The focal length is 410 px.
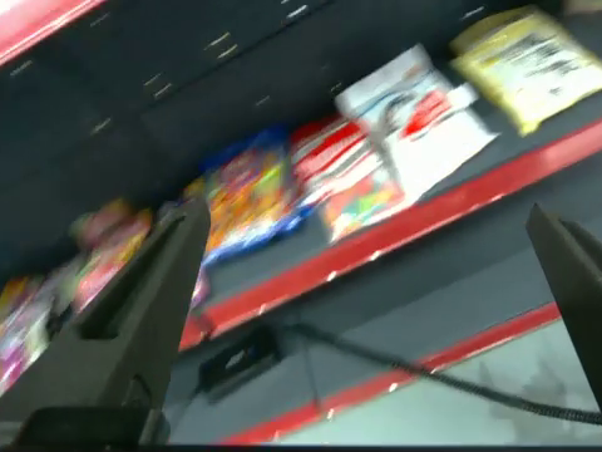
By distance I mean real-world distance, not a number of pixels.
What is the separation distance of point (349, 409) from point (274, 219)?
1.707 feet

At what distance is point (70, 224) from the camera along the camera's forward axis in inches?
33.51

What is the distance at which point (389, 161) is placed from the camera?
59.0 centimetres

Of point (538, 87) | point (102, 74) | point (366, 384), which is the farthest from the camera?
point (366, 384)

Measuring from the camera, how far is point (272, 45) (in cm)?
66.3

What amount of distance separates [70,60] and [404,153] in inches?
19.61

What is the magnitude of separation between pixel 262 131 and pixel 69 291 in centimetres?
45.2

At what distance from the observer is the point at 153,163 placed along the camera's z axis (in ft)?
2.552

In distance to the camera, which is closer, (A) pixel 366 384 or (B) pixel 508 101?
(B) pixel 508 101

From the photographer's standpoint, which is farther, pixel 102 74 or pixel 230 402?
pixel 230 402

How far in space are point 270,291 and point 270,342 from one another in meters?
0.403

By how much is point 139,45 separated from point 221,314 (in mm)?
411

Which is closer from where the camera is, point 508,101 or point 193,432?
point 508,101

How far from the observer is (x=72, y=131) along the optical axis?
0.715 metres

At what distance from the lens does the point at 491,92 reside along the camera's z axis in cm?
58.4

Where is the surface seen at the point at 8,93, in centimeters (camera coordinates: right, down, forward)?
(-42.7, -19.4, 65.9)

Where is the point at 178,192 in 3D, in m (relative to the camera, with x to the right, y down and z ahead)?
(-0.229, -0.062, 0.819)

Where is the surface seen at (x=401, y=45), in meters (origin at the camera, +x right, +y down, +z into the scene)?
(0.171, -0.302, 0.691)

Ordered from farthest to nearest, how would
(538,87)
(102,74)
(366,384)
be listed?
(366,384), (102,74), (538,87)

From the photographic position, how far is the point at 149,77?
2.200 feet

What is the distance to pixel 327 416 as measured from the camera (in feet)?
2.949

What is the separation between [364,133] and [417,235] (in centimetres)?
16.7

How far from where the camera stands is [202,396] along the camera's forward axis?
3.295ft
